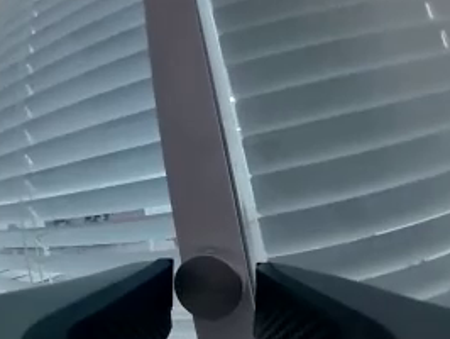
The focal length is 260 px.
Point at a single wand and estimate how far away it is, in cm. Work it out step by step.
Pixel: (186, 87)
Opposite edges: (162, 148), (226, 139)
Size in pixels = sqrt((226 - 162)^2 + (148 - 139)^2) = 65 px
Real size ≈ 3.0 cm
Depth = focal length * real size / size in pixels = 260 * 3.0 / 65 = 12.0 cm
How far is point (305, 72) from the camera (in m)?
0.163
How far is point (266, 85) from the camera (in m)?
0.167
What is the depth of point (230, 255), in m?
0.106
